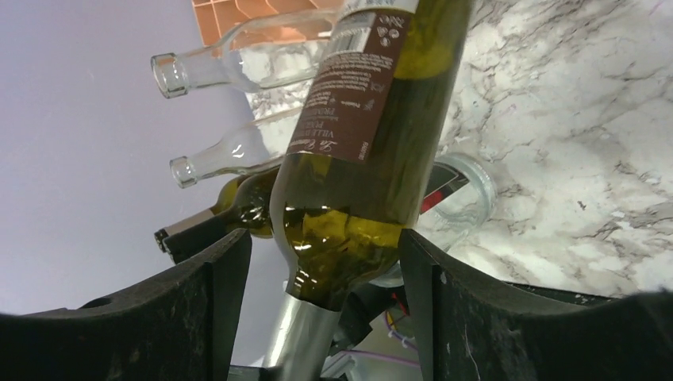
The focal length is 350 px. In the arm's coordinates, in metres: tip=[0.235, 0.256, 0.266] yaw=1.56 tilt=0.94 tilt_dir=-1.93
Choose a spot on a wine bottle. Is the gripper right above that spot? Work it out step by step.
Wine bottle: at (373, 119)
Where the gripper would land: (326, 236)
Error right in the picture ≈ -0.005 m, ignoring height (the point only appears right of the landing spot because of the viewpoint)
Error up in the picture ≈ 0.044 m
Picture right, in the arm's axes = (cos(yaw), sin(yaw)) = (cos(1.56), sin(1.56)) = (0.011, 1.000)
Picture up, in the arm's axes = (-sin(yaw), cos(yaw)) = (-1.000, 0.011)
Move = error right × picture right + error up × picture up = -0.005 × (0.011, 1.000) + 0.044 × (-1.000, 0.011) = (-0.044, -0.005) m
Target = tip + move = (0.235, 0.256) + (-0.044, -0.005) = (0.191, 0.251) m
Length of the move = √((-0.044)² + (-0.005)²) = 0.044 m
Lined up (within 0.02 m)? 0.044 ≥ 0.02, so no
